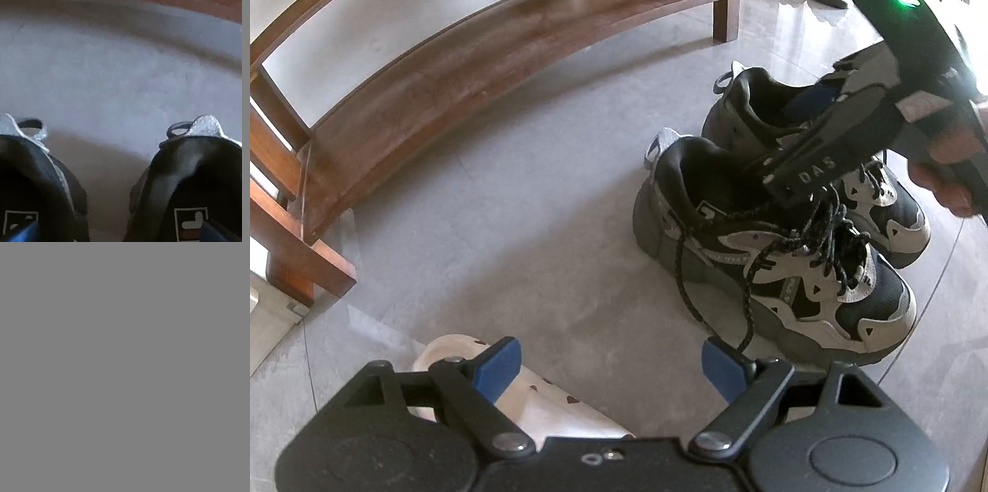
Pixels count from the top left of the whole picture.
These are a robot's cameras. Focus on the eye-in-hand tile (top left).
- How far does pixel (x=203, y=98) lie from the point of view of this shot?
- 0.313 meters
- Is pixel (x=74, y=142) or is pixel (x=167, y=158) the farther one from the camera?
- pixel (x=74, y=142)
- Who is nearer to the camera, pixel (x=71, y=119) or pixel (x=190, y=41)?
- pixel (x=71, y=119)
- How far apart are pixel (x=74, y=142) and pixel (x=190, y=41) in real space, point to point?
- 0.220 meters
